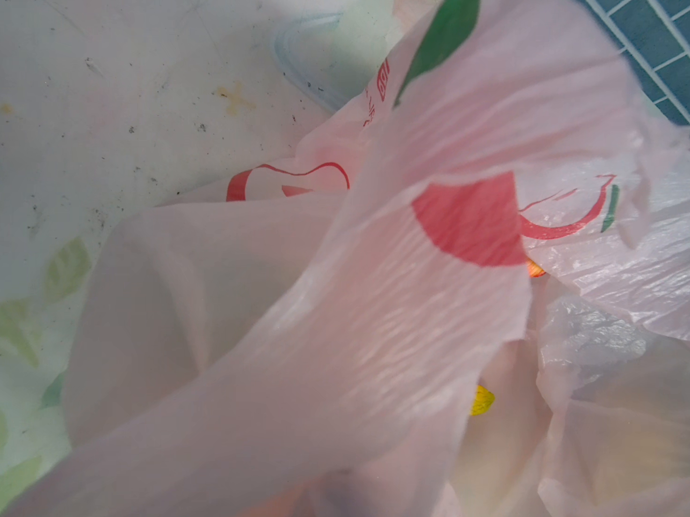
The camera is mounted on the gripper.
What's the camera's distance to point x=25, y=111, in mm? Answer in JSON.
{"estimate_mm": 162}

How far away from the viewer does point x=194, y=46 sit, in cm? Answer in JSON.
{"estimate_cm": 20.4}

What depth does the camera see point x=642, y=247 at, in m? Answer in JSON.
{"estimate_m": 0.143}

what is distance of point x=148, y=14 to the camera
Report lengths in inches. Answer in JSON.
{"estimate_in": 7.7}

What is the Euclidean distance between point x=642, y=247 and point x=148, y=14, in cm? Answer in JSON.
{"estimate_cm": 28.5}

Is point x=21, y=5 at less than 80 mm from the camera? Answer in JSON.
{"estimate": false}

